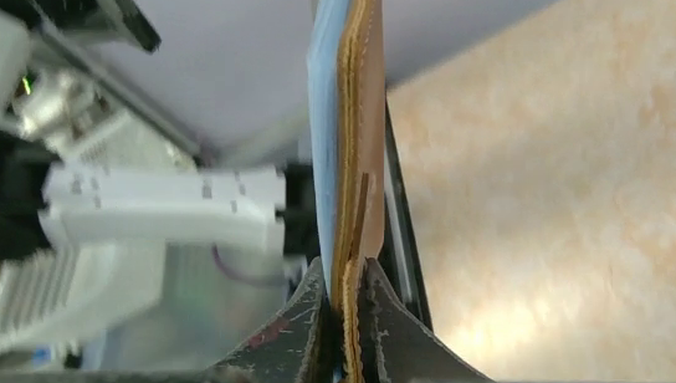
Q1. i need the depth for the spot at pixel column 621, row 9
Give it in inches.
A1. 22.2 inches

Q2. How far is the spot at pixel column 72, row 173 from me, looking through this camera in inches?
A2. 17.8 inches

Q3. Who is nearer to the camera, the spot at pixel column 500, row 121 or the spot at pixel column 292, row 35?
A3. The spot at pixel column 500, row 121

Q4. What's the z-distance of the spot at pixel column 495, row 321 from the camera in inches?
A4. 18.4 inches

Q5. Between the spot at pixel column 621, row 9 and the spot at pixel column 292, row 35, how far is it in inches?
A5. 15.5 inches

